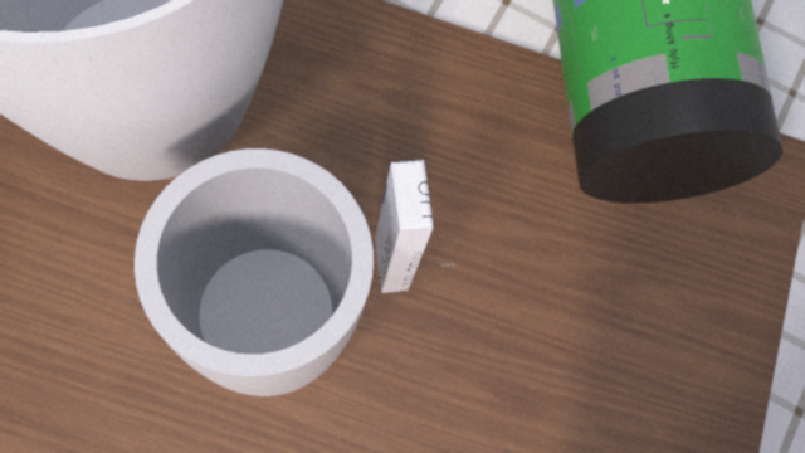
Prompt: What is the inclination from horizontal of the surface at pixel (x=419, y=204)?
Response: 0 degrees

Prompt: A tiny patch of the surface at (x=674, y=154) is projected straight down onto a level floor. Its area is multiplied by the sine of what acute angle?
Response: 0 degrees

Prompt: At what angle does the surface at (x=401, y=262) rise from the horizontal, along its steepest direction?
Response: 90 degrees

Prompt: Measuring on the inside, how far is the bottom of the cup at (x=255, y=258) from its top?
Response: 5.7 cm

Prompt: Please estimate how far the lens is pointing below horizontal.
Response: 71 degrees

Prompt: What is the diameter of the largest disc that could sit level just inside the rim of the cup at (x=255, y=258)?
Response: 4.5 cm

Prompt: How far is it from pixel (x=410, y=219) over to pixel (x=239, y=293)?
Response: 7.4 cm

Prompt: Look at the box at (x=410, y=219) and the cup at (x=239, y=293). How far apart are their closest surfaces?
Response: 0.7 cm

